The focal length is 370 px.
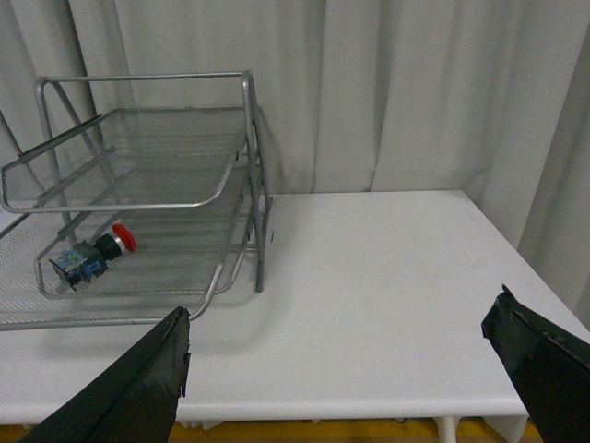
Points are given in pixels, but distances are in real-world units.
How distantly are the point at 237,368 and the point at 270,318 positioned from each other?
80 mm

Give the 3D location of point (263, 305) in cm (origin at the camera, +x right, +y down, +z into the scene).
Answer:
(-4.2, 10.4, 48.4)

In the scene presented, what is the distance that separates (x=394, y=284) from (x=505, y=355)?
1.407 feet

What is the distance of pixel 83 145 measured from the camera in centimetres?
60.3

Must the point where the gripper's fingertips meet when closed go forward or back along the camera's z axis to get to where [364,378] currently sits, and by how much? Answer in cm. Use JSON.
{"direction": "forward", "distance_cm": 28.2}

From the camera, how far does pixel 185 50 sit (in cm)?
59.4

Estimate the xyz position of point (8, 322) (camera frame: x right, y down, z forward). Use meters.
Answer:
(-0.280, 0.094, 0.355)

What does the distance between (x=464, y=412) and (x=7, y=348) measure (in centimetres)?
51.5

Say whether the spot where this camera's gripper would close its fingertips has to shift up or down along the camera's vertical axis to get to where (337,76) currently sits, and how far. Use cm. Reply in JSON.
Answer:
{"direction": "up", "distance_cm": 27.5}

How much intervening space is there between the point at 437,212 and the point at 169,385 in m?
0.663

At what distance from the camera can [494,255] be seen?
0.562 meters

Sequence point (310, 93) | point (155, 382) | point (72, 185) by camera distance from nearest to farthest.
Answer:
point (155, 382) < point (72, 185) < point (310, 93)

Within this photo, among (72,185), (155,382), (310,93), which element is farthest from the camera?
(310,93)

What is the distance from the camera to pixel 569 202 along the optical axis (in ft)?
2.189

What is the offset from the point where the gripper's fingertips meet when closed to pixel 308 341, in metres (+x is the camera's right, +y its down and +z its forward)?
(0.007, 0.112, 0.329)

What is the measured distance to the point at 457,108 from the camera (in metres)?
0.642

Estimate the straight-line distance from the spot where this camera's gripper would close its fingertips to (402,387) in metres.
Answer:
0.323

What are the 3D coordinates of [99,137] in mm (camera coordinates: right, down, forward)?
(-354, -160, 657)

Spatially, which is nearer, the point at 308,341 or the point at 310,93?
the point at 308,341

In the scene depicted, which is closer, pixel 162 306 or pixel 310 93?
pixel 162 306

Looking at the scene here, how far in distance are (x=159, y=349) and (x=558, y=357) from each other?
85 millimetres

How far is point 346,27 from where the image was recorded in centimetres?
57.6

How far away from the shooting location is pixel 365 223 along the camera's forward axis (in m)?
0.654

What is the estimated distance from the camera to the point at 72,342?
1.439ft

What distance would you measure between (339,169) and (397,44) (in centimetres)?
23.9

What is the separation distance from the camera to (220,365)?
404mm

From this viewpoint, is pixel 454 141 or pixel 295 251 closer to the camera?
pixel 295 251
